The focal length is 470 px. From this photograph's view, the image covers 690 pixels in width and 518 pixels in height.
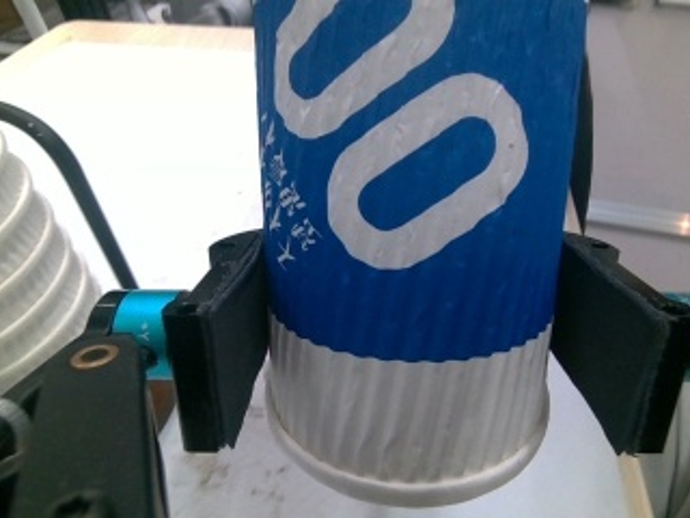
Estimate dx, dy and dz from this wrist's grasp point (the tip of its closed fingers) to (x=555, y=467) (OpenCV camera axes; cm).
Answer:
(7.6, 8.3, 8.4)

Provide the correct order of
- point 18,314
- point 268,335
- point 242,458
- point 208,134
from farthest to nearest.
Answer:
point 208,134
point 242,458
point 18,314
point 268,335

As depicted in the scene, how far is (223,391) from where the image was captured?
0.08 metres

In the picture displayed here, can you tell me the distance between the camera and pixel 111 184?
34.4 centimetres

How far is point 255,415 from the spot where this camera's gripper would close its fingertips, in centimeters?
13.7

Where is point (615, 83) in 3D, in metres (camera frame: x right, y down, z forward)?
(1.015, -0.659, 1.703)

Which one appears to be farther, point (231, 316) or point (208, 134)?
point (208, 134)

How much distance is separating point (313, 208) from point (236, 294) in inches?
0.79

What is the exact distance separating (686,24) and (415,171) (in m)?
2.77

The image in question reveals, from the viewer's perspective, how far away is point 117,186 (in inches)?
13.49

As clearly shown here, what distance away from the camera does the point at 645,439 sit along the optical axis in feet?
0.24

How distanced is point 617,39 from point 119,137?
229.0cm

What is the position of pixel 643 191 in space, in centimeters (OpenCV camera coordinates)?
(81.9, -18.6, 124.3)

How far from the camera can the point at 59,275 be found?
0.555ft

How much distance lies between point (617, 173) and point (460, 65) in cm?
147.9

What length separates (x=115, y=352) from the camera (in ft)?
0.23

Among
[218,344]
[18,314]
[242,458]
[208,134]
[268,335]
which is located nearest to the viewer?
[218,344]

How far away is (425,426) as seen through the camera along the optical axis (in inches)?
3.10

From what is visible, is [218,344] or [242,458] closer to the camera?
[218,344]

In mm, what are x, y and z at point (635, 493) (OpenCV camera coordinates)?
(121, 98, 189)

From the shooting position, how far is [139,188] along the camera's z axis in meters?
0.34

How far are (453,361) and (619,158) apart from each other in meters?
1.55

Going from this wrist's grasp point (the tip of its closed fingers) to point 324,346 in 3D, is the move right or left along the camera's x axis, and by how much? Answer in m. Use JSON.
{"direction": "left", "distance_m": 0.018}

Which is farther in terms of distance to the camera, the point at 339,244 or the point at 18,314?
the point at 18,314

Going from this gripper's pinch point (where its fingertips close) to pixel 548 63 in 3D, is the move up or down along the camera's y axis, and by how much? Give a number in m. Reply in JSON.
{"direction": "up", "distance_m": 0.036}

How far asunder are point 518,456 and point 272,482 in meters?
0.14

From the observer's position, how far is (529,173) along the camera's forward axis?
2.78 inches
